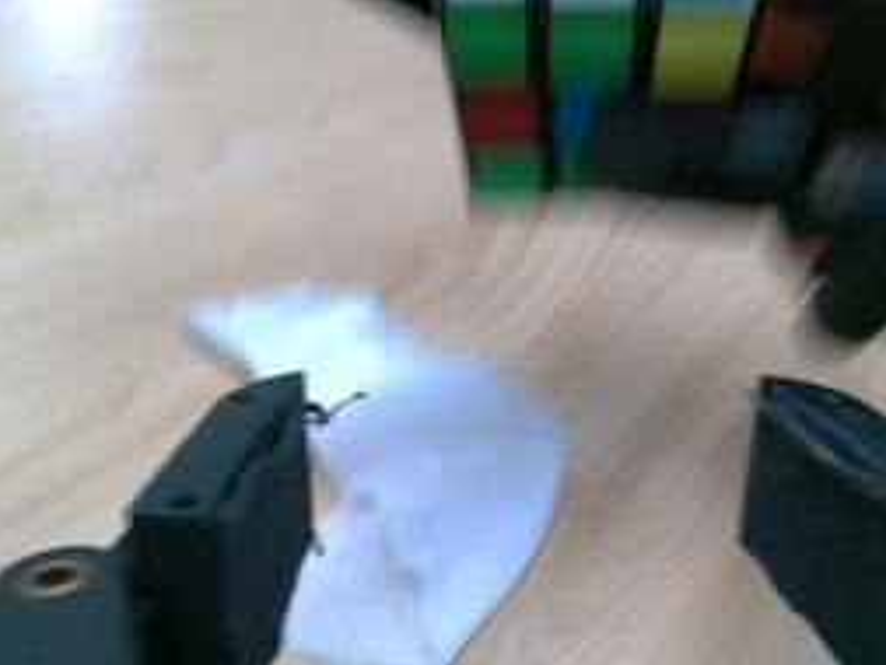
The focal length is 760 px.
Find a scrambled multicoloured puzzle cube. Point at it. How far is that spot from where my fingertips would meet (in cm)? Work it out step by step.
Where the fingertips would meet: at (522, 430), depth ≈ 11.2 cm
Scrambled multicoloured puzzle cube: at (544, 54), depth ≈ 14.3 cm
Forward = object depth - fingertip depth = 14.3 - 11.2 = 3.1 cm
Right of the fingertips ≈ 0.7 cm
Down from the fingertips ≈ -7.0 cm
Distance = sqrt(forward^2 + right^2 + down^2) = sqrt(3.1^2 + 0.7^2 + (-7.0)^2) = 7.7 cm
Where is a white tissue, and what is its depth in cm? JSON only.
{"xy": [443, 453], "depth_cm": 23.1}
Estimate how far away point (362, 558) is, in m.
0.197
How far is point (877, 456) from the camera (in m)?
0.079
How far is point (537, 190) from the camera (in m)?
0.165
